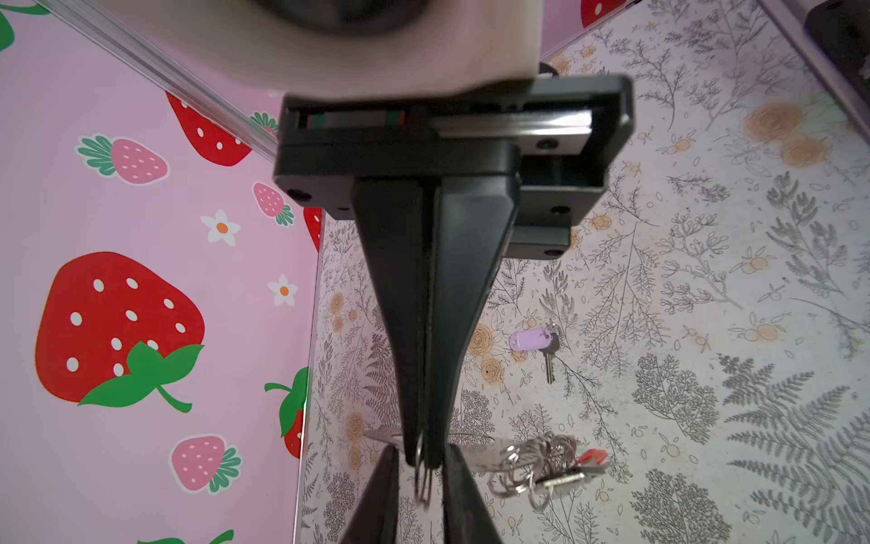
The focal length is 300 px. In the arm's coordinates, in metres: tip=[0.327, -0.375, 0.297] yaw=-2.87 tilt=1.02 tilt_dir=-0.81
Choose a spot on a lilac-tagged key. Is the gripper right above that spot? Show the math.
Lilac-tagged key: pixel (527, 341)
Spot straight below the gripper: (419, 462)
Error right in the picture ≈ -0.050 m (as if seen from straight overhead; perspective puts the point's pixel right of the landing spot)
Error up in the picture ≈ 0.091 m
Picture right, in the arm's axes = (cos(yaw), sin(yaw)) = (cos(-2.87), sin(-2.87)) = (-0.963, -0.268)
Picture up, in the arm's axes = (-sin(yaw), cos(yaw)) = (0.268, -0.963)
Move = error right × picture right + error up × picture up = -0.050 × (-0.963, -0.268) + 0.091 × (0.268, -0.963) = (0.073, -0.074) m
Goal = tip + move = (0.327, -0.375) + (0.073, -0.074) = (0.400, -0.449) m
Length of the move = √(0.073² + (-0.074)²) = 0.104 m
Lined up (within 0.02 m)? 0.104 ≥ 0.02, so no
